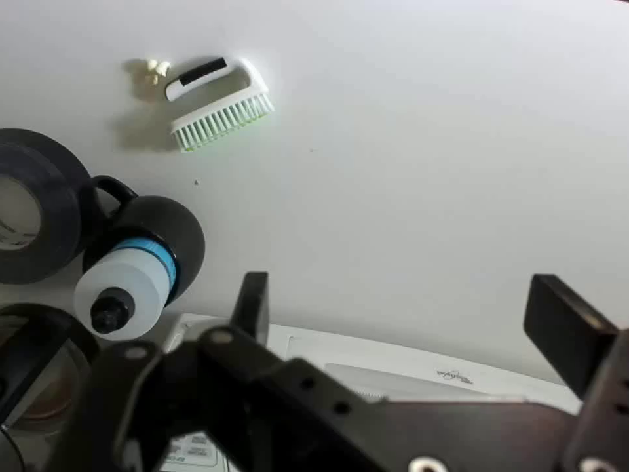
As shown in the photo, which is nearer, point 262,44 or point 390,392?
point 262,44

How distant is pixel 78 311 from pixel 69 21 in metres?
0.284

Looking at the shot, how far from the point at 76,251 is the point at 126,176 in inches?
3.65

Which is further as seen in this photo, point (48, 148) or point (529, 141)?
point (529, 141)

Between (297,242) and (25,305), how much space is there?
31.1cm

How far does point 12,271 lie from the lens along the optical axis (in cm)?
48.4

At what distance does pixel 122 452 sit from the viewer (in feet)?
0.262

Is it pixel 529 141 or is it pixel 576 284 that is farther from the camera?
pixel 576 284

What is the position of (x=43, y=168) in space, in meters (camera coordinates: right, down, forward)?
(-0.257, -0.064, 0.451)

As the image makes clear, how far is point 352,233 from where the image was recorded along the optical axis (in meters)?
0.536

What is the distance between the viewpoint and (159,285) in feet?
1.226

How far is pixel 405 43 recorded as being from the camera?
1.539 ft

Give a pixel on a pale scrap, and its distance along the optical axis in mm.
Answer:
[158, 69], 459 mm

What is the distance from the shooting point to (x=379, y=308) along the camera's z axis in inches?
22.42

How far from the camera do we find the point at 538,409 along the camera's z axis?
0.095 metres

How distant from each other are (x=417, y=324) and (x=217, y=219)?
26.6 centimetres

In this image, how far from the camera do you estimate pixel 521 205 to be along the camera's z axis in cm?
52.9

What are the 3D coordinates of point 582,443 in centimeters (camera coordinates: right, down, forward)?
(4.1, 3.2, 7.5)
